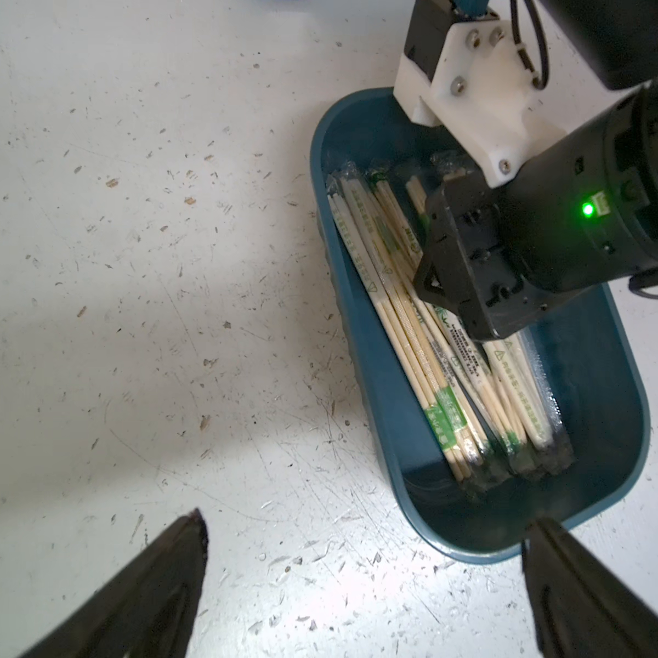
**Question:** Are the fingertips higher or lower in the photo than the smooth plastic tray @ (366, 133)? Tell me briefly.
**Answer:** In the photo, the fingertips appear lower than the smooth plastic tray @ (366, 133).

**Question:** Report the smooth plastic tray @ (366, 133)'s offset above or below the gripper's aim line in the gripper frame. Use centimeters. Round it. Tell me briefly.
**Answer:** Move 9 centimeters up.

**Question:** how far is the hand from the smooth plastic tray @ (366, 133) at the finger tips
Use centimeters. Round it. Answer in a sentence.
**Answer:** Measured at the fingertips, my distance to the smooth plastic tray is 22 centimeters.

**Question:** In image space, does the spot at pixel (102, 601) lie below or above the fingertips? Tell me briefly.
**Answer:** In the picture, the spot at pixel (102, 601) is below the fingertips.

